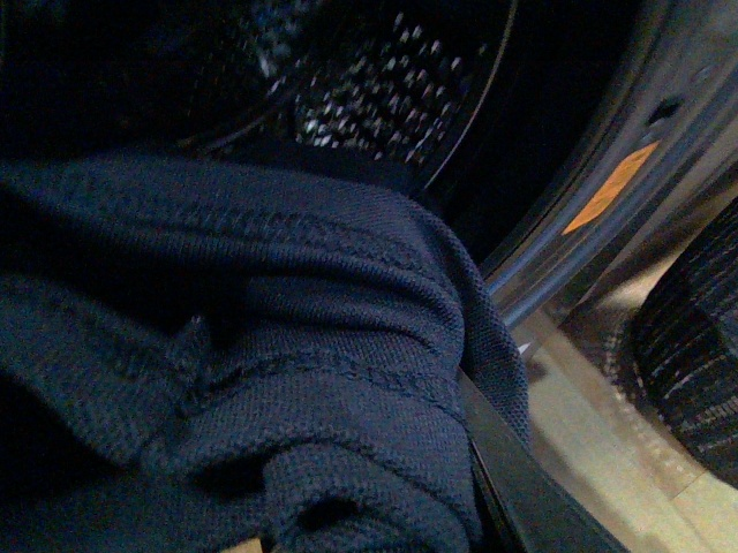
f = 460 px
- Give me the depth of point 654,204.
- about 32.6cm
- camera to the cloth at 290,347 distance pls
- about 6.8cm
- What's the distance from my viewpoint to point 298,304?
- about 7.1cm
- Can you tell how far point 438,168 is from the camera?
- about 42.5cm
